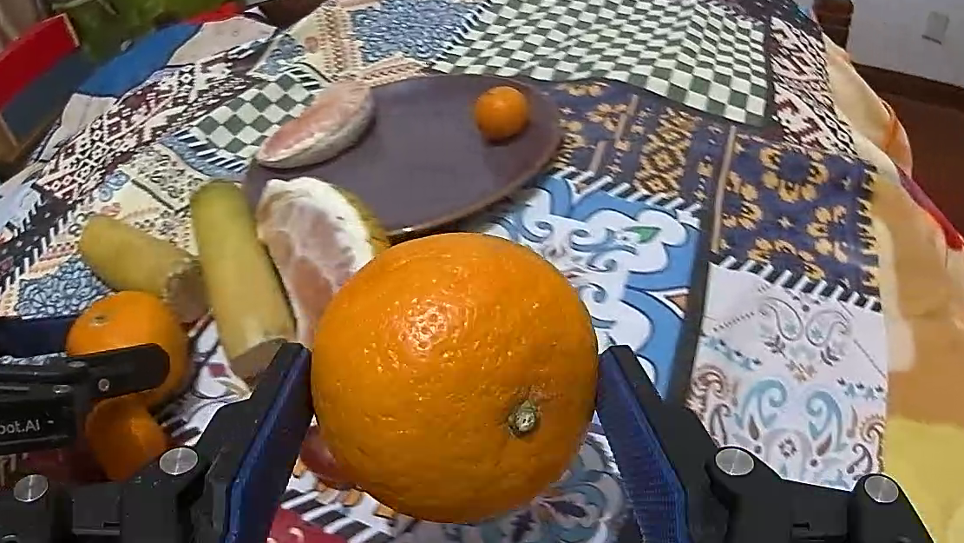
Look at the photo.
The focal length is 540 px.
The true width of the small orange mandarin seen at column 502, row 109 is three centimetres.
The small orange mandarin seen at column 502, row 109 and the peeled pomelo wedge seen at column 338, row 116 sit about eleven centimetres from each other.
